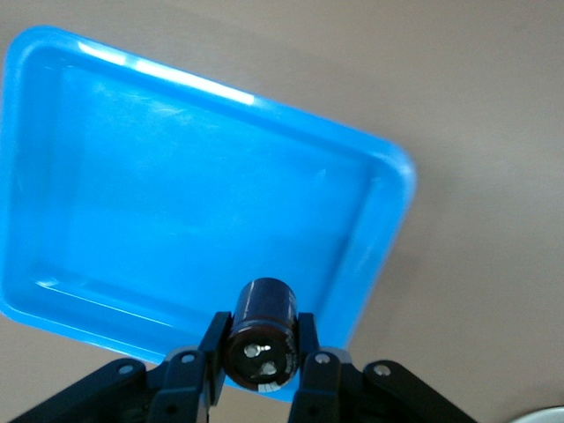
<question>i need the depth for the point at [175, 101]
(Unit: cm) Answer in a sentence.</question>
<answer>Along the camera's viewing axis, the point at [175, 101] is 28.7 centimeters out.</answer>
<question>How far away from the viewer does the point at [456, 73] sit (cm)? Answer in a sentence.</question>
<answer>The z-distance from the camera to the point at [456, 73] is 27.7 centimeters.</answer>
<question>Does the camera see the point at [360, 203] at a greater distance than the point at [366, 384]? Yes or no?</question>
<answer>yes</answer>
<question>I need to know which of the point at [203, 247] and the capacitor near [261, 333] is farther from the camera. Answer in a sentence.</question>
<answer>Out of the point at [203, 247] and the capacitor near [261, 333], the one further from the camera is the point at [203, 247].</answer>
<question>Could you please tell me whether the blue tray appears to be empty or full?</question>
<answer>The blue tray appears to be empty.</answer>
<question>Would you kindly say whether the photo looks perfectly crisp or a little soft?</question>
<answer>A little soft.</answer>
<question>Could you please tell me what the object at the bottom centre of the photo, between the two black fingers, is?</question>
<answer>It is a dark, cylindrical component with two metal terminals on its end, which looks like a capacitor.</answer>
